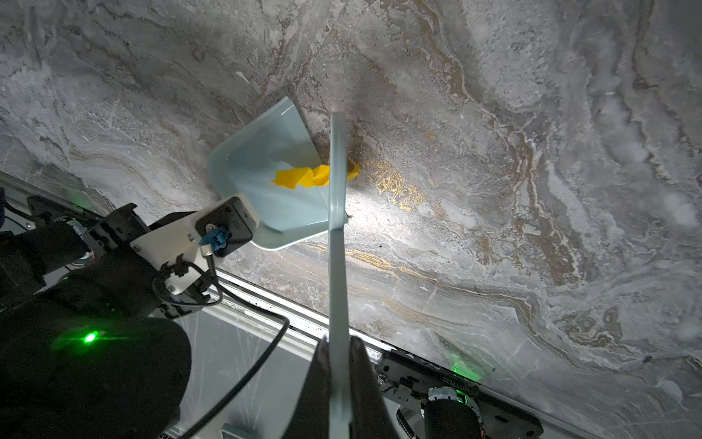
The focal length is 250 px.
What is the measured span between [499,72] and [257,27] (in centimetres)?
20.7

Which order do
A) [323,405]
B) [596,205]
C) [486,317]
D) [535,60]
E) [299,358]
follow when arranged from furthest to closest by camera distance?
1. [299,358]
2. [486,317]
3. [596,205]
4. [535,60]
5. [323,405]

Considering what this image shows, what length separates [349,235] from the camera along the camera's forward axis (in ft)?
0.903

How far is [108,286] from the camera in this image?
0.177m

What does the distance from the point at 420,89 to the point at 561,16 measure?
3.78 inches

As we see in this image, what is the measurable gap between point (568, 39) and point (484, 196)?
11.4cm

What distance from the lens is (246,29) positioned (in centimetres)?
22.5

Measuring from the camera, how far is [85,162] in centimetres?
35.0

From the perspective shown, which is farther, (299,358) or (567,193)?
(299,358)

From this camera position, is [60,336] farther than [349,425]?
Yes

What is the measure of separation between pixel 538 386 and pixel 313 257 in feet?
0.957

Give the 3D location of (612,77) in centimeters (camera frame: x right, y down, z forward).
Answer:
(19.1, -8.9, 17.1)

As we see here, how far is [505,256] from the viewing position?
0.236 metres

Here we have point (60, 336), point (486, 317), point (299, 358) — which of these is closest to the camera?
point (60, 336)

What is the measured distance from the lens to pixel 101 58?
27.9cm

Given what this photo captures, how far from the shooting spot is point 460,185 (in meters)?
0.224

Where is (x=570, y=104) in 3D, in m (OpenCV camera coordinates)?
(0.173, -0.076, 0.182)

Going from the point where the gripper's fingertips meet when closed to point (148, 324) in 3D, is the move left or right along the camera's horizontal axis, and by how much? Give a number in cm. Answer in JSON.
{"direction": "left", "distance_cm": 10.1}

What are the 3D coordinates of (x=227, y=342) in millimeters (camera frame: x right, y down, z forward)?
(-182, 198, 405)

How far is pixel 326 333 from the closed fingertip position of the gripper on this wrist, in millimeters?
269

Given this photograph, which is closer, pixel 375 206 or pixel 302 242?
pixel 375 206

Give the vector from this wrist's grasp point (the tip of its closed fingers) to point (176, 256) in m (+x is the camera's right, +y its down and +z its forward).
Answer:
(-0.126, -0.019, 0.099)

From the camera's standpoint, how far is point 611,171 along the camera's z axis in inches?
7.48

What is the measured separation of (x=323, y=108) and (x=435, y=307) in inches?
9.23

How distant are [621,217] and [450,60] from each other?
7.19 inches

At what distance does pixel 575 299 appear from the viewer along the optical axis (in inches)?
9.14

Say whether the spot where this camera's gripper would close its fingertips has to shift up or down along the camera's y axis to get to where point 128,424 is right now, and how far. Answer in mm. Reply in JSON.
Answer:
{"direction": "down", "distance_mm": 47}
